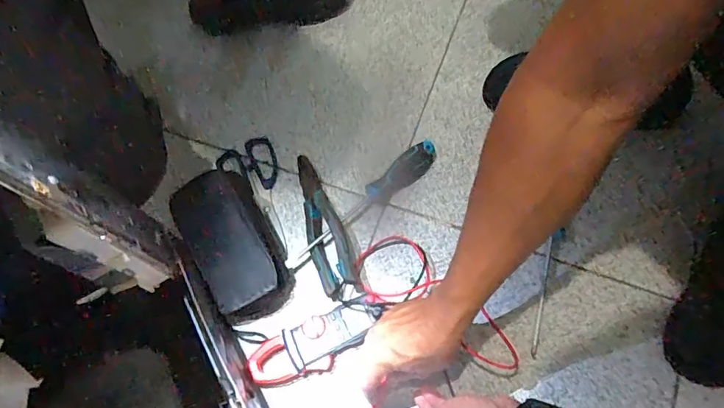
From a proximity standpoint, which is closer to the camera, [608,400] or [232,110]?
[608,400]

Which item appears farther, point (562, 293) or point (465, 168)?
point (465, 168)

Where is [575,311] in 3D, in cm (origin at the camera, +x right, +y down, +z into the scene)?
(26.3, 13.3, 59.6)

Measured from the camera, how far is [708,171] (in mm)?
590

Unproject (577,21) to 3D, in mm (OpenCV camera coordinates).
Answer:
(147, -125, 330)

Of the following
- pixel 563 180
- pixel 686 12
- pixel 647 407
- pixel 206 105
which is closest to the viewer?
pixel 686 12

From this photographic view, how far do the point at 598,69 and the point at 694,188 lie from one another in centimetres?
36.7

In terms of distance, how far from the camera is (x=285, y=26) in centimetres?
77.5

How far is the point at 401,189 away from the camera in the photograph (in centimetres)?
65.7

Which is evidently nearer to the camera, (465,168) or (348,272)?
(348,272)

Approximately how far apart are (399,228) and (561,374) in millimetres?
261

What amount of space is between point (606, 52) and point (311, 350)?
43.1 cm

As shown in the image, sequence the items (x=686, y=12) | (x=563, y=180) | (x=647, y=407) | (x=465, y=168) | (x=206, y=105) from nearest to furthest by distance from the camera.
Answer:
(x=686, y=12)
(x=563, y=180)
(x=647, y=407)
(x=465, y=168)
(x=206, y=105)

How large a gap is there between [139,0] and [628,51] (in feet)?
2.164

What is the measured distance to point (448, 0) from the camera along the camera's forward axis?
2.563ft

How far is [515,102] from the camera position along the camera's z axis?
367 millimetres

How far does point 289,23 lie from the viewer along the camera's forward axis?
777mm

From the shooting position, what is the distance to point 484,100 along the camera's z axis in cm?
70.0

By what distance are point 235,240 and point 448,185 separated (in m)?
0.296

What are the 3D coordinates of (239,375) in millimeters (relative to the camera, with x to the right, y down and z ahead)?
(-149, 208, 587)

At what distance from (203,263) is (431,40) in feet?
1.568

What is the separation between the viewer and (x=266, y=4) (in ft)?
2.481

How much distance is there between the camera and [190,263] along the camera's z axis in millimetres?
587
